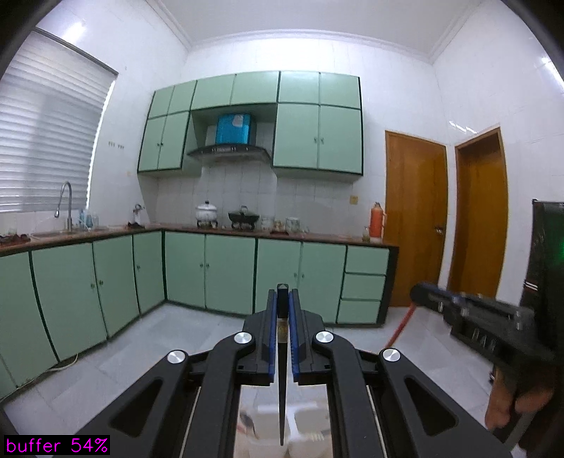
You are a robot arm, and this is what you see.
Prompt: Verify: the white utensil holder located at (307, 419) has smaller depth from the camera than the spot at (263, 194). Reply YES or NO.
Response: YES

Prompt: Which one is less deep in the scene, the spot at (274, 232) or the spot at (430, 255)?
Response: Looks like the spot at (274, 232).

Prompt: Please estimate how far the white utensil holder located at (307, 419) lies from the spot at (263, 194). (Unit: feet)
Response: About 7.0 ft, straight-line.

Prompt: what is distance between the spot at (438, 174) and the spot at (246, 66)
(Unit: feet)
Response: They're about 8.9 ft apart.

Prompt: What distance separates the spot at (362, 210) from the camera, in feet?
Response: Its depth is about 7.0 ft.

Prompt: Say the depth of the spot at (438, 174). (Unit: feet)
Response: Depth: 6.5 ft.

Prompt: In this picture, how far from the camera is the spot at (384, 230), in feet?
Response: I'd say 7.0 ft.

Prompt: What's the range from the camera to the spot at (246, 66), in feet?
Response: It's 6.8 ft away.

